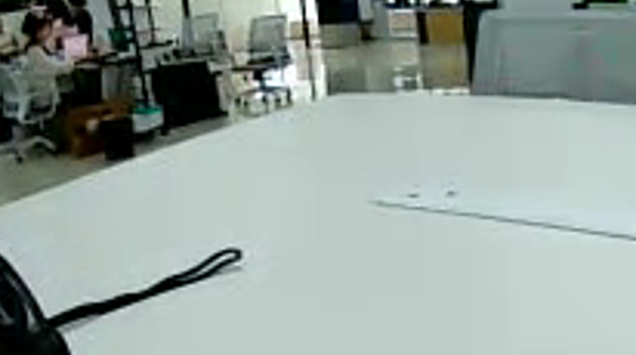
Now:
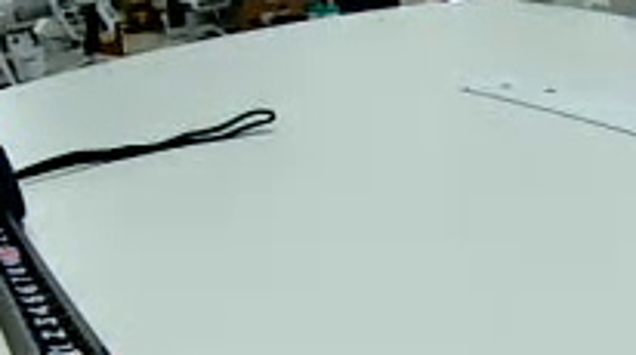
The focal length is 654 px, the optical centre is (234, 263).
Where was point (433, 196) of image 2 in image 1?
[410, 308]
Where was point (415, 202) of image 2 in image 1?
[400, 315]
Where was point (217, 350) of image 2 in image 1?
out of view
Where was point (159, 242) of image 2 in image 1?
out of view
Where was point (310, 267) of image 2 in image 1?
out of view
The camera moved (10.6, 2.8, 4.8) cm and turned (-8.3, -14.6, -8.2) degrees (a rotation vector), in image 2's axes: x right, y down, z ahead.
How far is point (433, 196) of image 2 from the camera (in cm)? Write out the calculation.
Same point in image 1: (410, 308)
Lens distortion: too large to triangulate
Estimated depth ~ 30.1 cm
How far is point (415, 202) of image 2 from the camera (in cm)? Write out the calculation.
Same point in image 1: (400, 315)
Lens distortion: small
Without the rotation = (400, 315) rotated by (8.3, 14.6, 8.2) degrees = (589, 259)
Parallax in x = 589 - 415 = 174 px
Pixels from centre = 589 - 234 = 355 px
Depth = (focal length * move right - pixels from centre * move ahead) / parallax = (654 * 10.6 - 355 * 4.8) / 174 = (6932.4 - 1704) / 174 = 5228.4 / 174 = 30.0 cm
